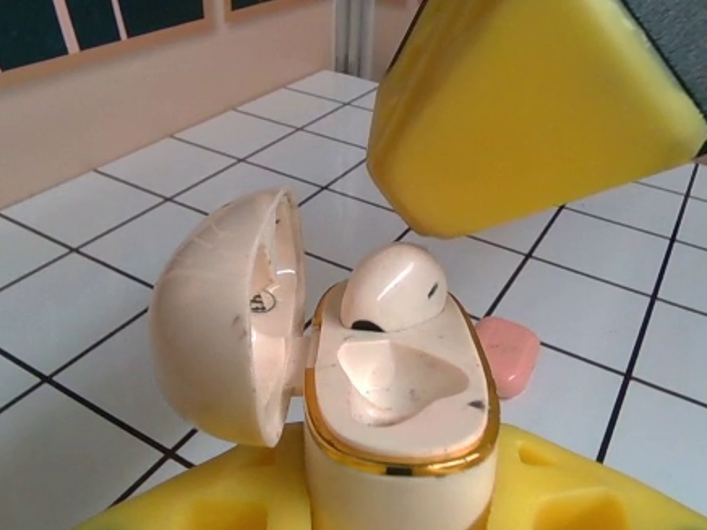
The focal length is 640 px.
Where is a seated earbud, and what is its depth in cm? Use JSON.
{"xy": [396, 289], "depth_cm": 8.7}
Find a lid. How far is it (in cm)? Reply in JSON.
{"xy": [226, 313], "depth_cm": 6.1}
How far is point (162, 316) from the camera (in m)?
0.07
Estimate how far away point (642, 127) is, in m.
0.08
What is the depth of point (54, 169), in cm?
57.2
